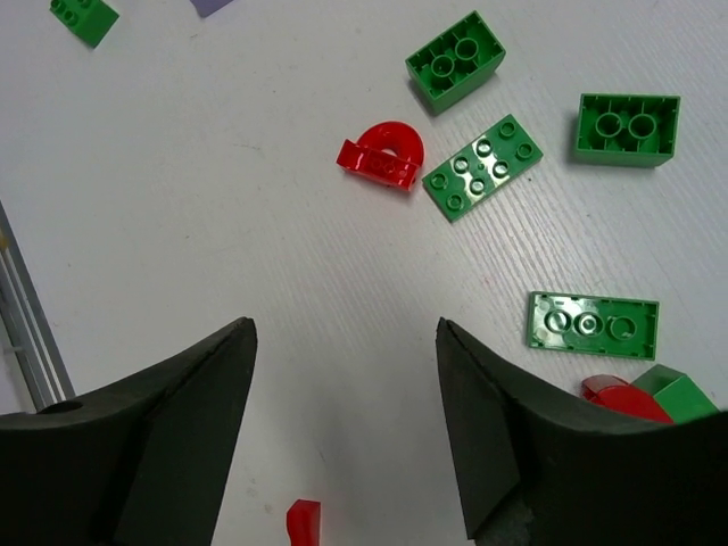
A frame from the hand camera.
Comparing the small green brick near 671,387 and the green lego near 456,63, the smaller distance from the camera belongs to the small green brick.
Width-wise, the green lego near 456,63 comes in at 2.0 in.
